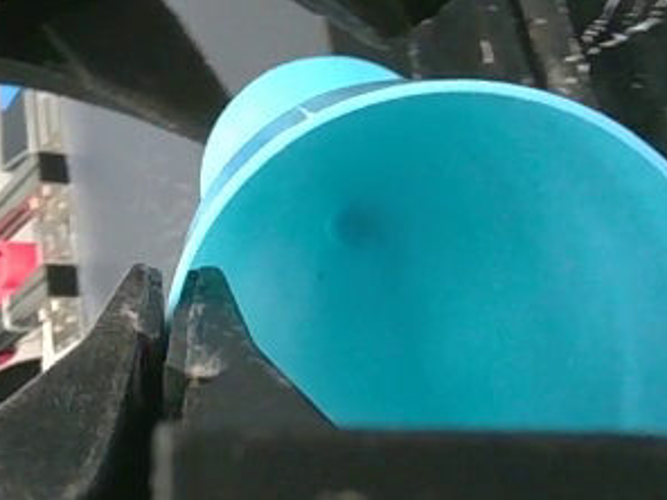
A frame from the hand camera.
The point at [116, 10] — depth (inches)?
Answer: 12.2 inches
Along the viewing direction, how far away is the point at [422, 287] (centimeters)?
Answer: 19.6 centimeters
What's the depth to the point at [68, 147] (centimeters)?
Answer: 88.3 centimeters
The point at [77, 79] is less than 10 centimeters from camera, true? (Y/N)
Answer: N
